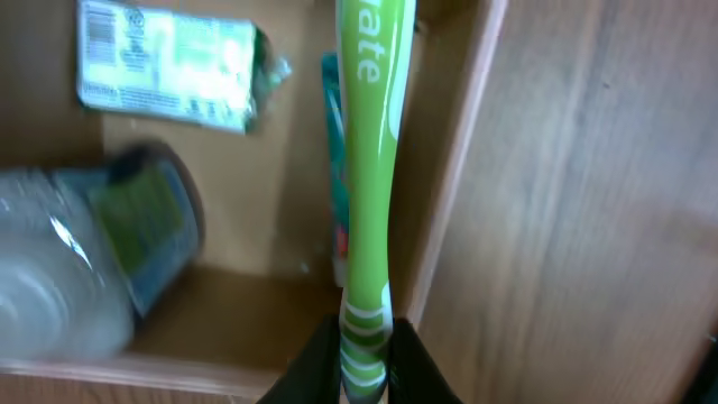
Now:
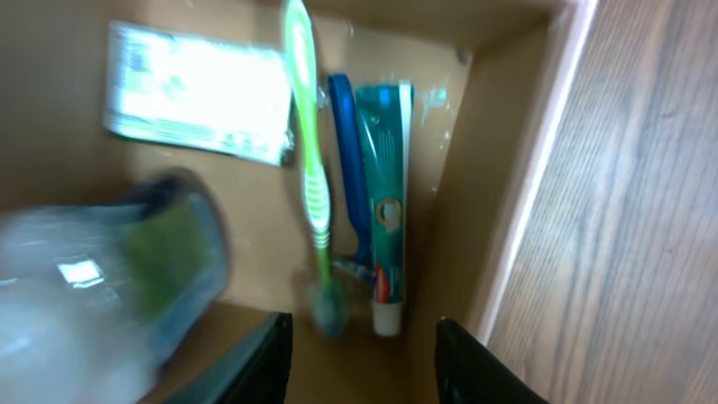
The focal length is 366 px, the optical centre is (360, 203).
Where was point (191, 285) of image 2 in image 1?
[163, 246]
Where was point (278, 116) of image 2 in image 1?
[240, 84]
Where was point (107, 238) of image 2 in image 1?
[76, 201]
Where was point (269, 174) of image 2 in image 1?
[235, 142]
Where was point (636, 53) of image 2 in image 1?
[579, 26]
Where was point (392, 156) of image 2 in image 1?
hidden
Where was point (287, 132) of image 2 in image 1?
[250, 101]
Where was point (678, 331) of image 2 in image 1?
[612, 282]
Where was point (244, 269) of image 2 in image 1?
[215, 235]
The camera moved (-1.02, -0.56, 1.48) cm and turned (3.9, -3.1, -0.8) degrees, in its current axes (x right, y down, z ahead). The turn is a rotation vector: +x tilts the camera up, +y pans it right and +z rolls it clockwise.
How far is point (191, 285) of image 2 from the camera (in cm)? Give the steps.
In image 1: (163, 246)
Lens distortion: small
With the camera's turn undone = (163, 246) rotated by (-3.9, 3.1, 0.8) degrees = (185, 267)
Shift in y = 267 − 285 = -18 px
Pixels from centre = 267 − 203 = 64 px
Depth = (focal length × move down − pixels from centre × move ahead) / shift = (366 × (-0.56) − 64 × 1.48) / (-18) = (-204.96 − 94.72) / (-18) = -299.68 / (-18) = 16.6 cm
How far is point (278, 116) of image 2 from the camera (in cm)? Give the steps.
In image 1: (240, 84)
Lens distortion: small
With the camera's turn undone = (240, 84) rotated by (-3.9, 3.1, 0.8) degrees = (265, 111)
Shift in x = 265 − 278 = -13 px
Pixels from centre = 265 − 360 = -95 px
Depth = (focal length × move right − pixels from centre × move ahead) / shift = (366 × (-1.02) − (-95) × 1.48) / (-13) = (-373.32 − (-140.6)) / (-13) = -232.72 / (-13) = 17.9 cm
